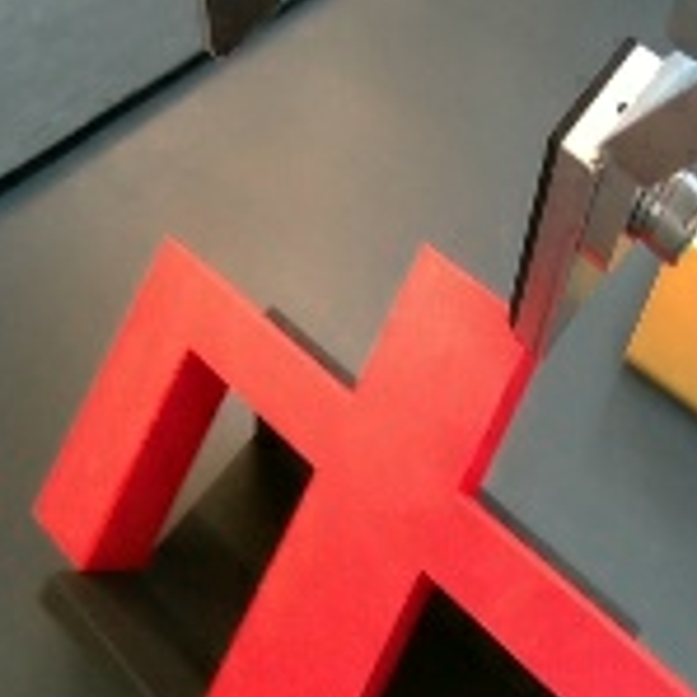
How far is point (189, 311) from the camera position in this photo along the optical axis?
19.0cm

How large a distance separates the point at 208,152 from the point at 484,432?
0.211 metres

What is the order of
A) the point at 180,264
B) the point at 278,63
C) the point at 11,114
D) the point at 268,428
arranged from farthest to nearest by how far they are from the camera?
the point at 278,63, the point at 11,114, the point at 268,428, the point at 180,264

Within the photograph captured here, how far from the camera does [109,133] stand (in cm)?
33.2

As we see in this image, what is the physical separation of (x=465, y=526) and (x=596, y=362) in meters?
0.154

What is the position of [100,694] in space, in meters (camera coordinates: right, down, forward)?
(-0.069, 0.072, 0.204)

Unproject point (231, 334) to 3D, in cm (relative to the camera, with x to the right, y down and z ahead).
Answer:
(-3.0, -0.3, 18.6)

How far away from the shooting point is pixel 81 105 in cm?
32.1

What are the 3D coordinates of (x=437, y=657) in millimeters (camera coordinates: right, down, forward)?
(26, 67, 216)

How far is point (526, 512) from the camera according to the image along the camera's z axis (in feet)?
0.832

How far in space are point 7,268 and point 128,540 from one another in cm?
12.4

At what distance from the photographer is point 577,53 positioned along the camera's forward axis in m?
0.423

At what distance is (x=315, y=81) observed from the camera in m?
0.375

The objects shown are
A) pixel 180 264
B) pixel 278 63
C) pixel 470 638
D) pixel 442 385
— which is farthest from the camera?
pixel 278 63

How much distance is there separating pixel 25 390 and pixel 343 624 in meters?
0.145

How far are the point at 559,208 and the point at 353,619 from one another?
0.085 metres

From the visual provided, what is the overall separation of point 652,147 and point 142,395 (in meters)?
0.134

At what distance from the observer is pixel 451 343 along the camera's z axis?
169 millimetres

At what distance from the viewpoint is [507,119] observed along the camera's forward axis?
380 mm

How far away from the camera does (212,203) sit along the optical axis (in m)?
0.316

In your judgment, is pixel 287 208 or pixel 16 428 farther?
pixel 287 208

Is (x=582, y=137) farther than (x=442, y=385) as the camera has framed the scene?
No

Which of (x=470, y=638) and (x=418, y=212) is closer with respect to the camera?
(x=470, y=638)
